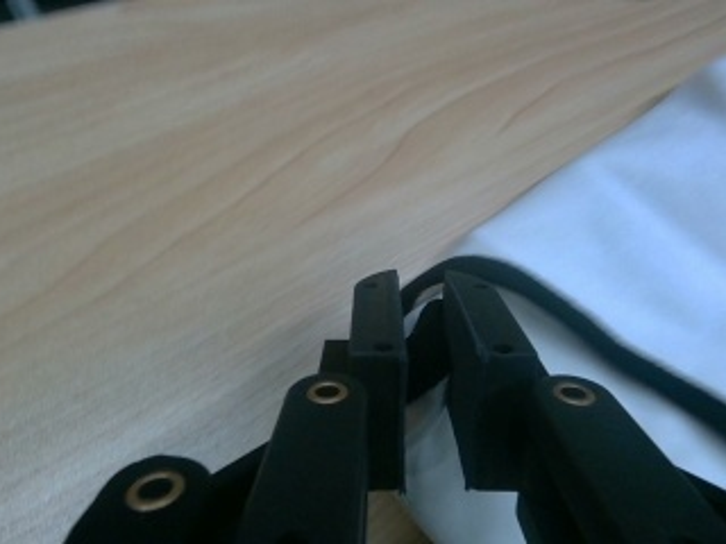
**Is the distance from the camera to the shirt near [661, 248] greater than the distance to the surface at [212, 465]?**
yes

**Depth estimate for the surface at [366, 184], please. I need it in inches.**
6.1 in

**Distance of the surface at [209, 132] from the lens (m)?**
0.164 m

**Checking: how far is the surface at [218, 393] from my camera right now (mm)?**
114 mm

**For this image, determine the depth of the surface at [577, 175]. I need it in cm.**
14.9 cm

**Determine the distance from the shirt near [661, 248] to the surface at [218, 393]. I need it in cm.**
12.8 cm

